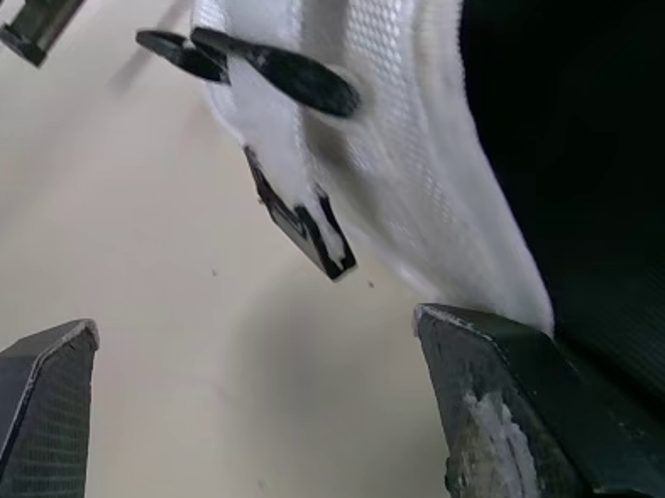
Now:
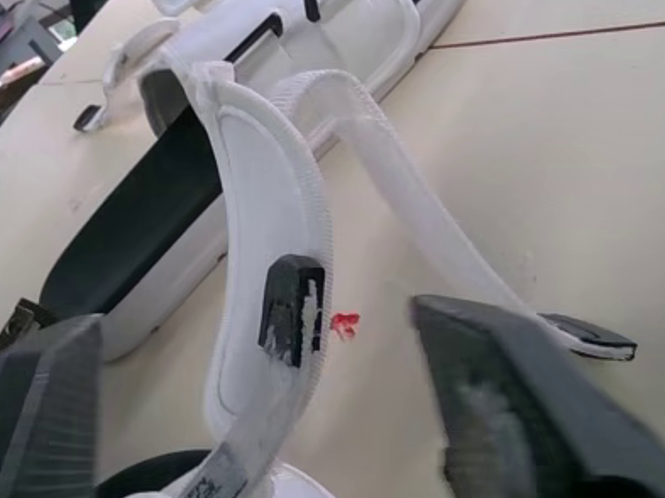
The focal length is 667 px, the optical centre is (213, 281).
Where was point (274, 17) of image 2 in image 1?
out of view
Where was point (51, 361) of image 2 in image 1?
on the gripper
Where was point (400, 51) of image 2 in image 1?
out of view
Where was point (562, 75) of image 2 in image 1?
out of view
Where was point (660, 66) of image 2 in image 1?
out of view
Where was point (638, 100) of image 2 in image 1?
out of view
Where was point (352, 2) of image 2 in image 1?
out of view
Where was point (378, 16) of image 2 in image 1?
out of view
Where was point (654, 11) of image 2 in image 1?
out of view
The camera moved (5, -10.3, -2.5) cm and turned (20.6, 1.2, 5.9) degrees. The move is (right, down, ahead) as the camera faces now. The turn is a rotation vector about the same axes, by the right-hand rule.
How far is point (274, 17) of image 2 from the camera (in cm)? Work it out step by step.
Match in image 1: out of view, so can't triangulate
Depth by eye ≈ 26.7 cm
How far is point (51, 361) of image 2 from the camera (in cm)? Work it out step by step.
Match in image 1: it moves with the camera, so can't triangulate
Depth by eye ≈ 8.3 cm
